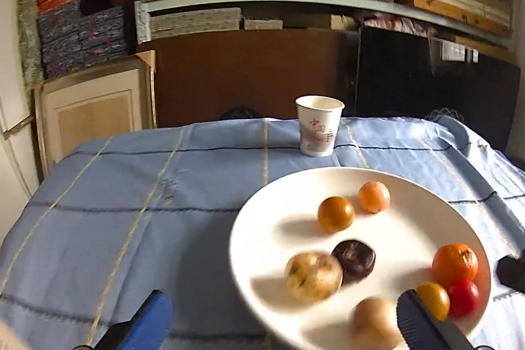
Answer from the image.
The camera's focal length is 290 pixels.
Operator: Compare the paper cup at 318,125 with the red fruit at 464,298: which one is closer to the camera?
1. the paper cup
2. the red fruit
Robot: 2. the red fruit
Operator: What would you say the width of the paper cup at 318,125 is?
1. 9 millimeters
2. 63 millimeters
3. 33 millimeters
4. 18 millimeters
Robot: 2. 63 millimeters
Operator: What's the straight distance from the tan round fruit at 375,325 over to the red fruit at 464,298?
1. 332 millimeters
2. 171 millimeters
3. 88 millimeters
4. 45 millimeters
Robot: 3. 88 millimeters
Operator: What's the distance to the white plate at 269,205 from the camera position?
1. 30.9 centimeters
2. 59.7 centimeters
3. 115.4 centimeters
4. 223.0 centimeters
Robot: 1. 30.9 centimeters
